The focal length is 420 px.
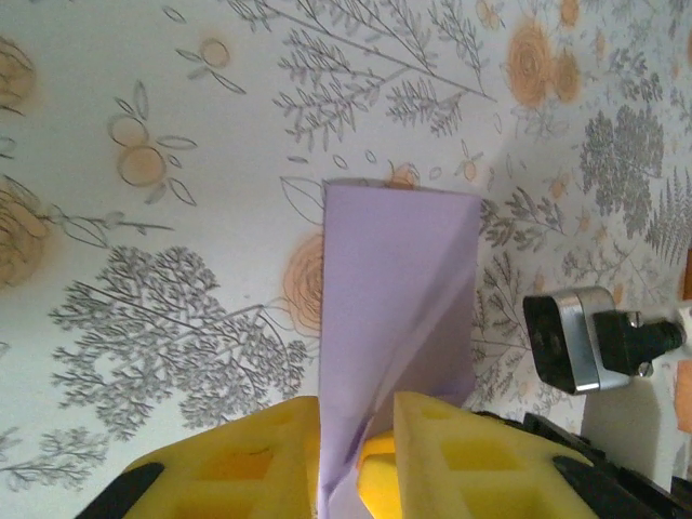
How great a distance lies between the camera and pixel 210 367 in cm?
14.2

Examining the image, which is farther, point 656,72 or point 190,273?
point 656,72

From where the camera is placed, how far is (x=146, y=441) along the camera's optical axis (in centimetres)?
13.2

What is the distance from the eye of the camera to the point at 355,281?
6.92 inches

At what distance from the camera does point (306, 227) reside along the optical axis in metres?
0.158

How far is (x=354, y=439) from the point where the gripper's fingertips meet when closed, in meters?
0.102

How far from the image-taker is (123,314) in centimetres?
12.4

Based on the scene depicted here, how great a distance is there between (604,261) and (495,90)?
18.3 centimetres

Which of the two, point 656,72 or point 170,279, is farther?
point 656,72

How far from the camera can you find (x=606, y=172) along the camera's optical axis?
30.7 cm

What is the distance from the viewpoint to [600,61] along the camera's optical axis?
28.3 cm

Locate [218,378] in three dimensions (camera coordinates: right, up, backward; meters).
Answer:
(-0.045, -0.041, -0.144)

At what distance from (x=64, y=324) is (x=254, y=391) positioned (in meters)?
0.066

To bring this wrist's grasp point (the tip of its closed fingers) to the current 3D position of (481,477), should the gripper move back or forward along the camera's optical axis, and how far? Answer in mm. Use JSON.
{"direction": "back", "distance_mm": 34}

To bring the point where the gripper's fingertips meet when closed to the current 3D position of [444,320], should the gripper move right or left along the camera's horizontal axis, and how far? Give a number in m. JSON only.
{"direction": "right", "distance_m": 0.046}

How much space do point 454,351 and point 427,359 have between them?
0.021 metres

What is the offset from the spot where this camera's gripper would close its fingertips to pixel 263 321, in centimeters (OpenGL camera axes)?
(-3.3, 1.2, -5.8)

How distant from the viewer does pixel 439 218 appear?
0.665 ft

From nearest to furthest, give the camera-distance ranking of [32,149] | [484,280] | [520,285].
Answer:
[32,149], [484,280], [520,285]

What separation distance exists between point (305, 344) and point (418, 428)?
96 millimetres

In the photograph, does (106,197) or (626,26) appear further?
(626,26)

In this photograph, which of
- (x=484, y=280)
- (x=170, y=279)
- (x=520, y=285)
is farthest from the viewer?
(x=520, y=285)

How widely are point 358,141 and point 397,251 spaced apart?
5.1 centimetres

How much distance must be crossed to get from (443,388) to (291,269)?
11.4 cm

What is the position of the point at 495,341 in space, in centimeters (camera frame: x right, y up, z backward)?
(8.5, -4.7, -24.4)

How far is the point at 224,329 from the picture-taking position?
0.471ft

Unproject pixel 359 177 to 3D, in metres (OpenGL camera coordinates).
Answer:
(0.004, 0.033, -0.171)
